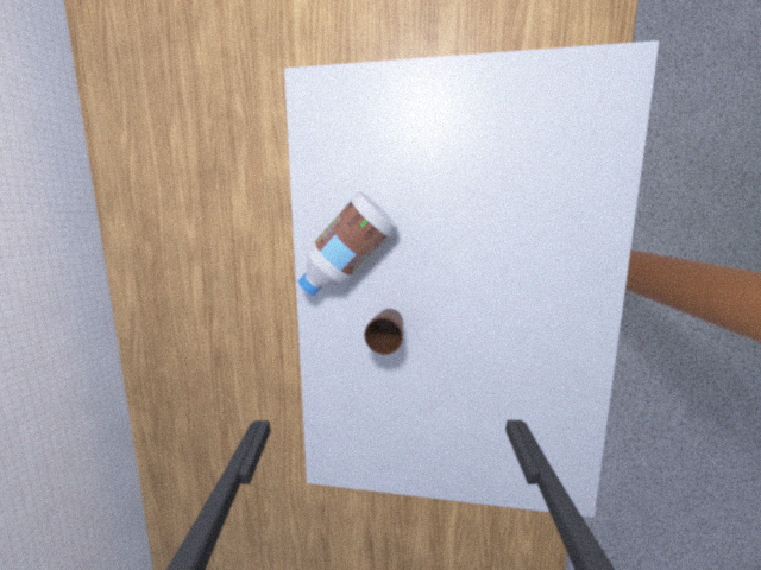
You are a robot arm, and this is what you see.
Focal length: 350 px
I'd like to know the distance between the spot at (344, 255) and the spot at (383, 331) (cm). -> roughly 13 cm
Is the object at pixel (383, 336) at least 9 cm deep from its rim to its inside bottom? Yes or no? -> no
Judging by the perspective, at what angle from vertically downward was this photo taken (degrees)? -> roughly 14°
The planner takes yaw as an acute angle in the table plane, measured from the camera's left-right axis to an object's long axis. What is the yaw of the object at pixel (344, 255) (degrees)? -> roughly 46°
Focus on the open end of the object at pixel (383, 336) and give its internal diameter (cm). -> roughly 5 cm
